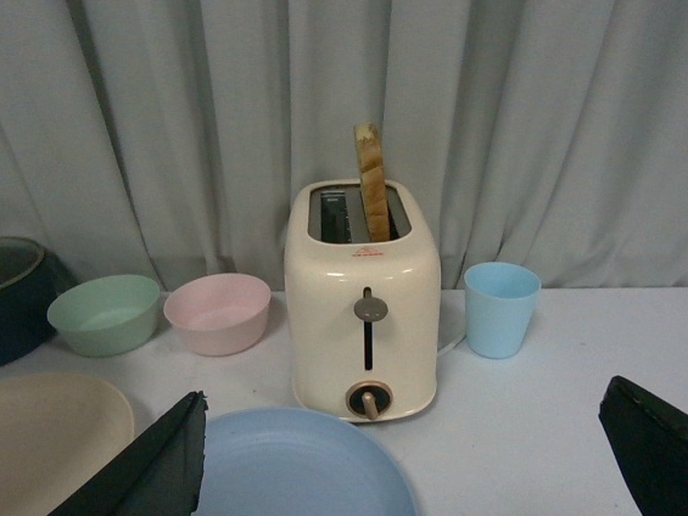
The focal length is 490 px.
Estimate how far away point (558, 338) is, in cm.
53.7
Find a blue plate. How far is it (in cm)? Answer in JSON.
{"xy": [302, 493], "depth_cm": 37.1}
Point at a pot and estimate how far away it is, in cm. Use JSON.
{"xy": [10, 268], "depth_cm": 52.4}
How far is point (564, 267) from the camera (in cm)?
59.9
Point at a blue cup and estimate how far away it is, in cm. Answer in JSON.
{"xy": [497, 301], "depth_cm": 46.3}
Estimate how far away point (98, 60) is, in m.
0.483
